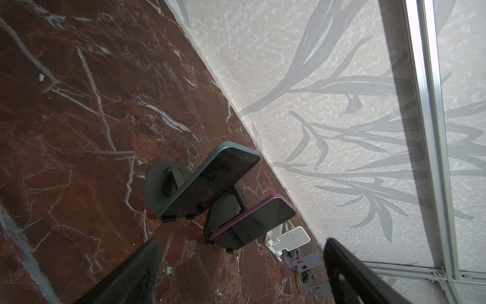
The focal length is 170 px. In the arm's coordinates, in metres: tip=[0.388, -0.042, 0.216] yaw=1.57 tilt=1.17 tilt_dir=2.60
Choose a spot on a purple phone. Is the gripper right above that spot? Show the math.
Purple phone: pixel (252, 223)
Where the gripper would land: (111, 244)
Error right in the picture ≈ 0.165 m
Error up in the picture ≈ 0.025 m
Picture right, in the arm's axes = (cos(yaw), sin(yaw)) = (cos(1.57), sin(1.57)) = (0.001, 1.000)
Picture up, in the arm's axes = (-sin(yaw), cos(yaw)) = (-1.000, 0.001)
Move = error right · picture right + error up · picture up = 0.165 · (0.001, 1.000) + 0.025 · (-1.000, 0.001) = (-0.025, 0.165) m
New position = tip + move = (0.388, -0.042) + (-0.025, 0.165) = (0.363, 0.123) m
Length of the move = √((-0.025)² + 0.165²) = 0.167 m
Lined up (within 0.02 m)? 0.167 ≥ 0.02, so no
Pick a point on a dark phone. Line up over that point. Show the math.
Dark phone: pixel (210, 181)
Where the gripper would land: (111, 244)
Error right in the picture ≈ 0.050 m
Error up in the picture ≈ 0.064 m
Picture right, in the arm's axes = (cos(yaw), sin(yaw)) = (cos(1.57), sin(1.57)) = (0.001, 1.000)
Picture up, in the arm's axes = (-sin(yaw), cos(yaw)) = (-1.000, 0.001)
Move = error right · picture right + error up · picture up = 0.050 · (0.001, 1.000) + 0.064 · (-1.000, 0.001) = (-0.064, 0.050) m
New position = tip + move = (0.388, -0.042) + (-0.064, 0.050) = (0.324, 0.008) m
Length of the move = √((-0.064)² + 0.050²) = 0.081 m
Already lined up (within 0.02 m)? 0.081 ≥ 0.02, so no
